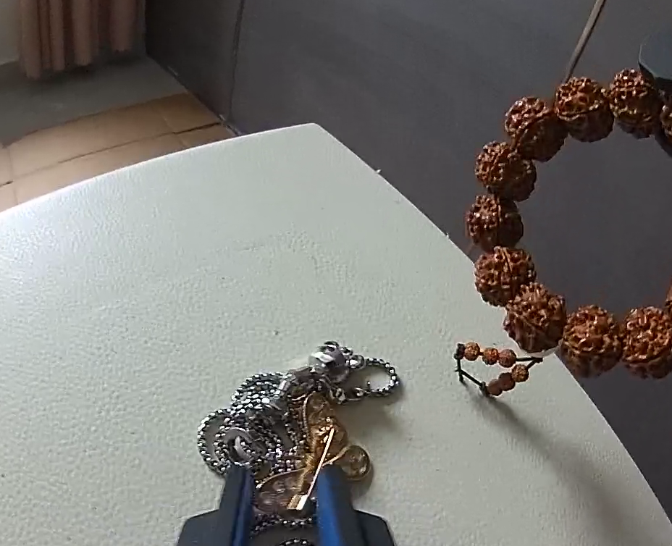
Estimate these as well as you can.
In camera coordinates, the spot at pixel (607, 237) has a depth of 457 mm.
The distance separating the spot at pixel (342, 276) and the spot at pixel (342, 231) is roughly 28 mm.
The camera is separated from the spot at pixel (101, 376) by 130 mm.
